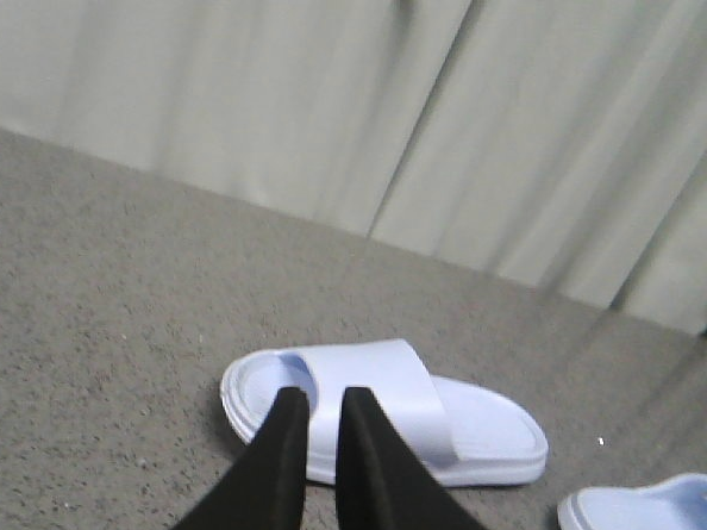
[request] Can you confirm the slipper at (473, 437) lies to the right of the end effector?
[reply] Yes
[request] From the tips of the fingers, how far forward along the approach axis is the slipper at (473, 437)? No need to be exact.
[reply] The slipper at (473, 437): 23 centimeters.
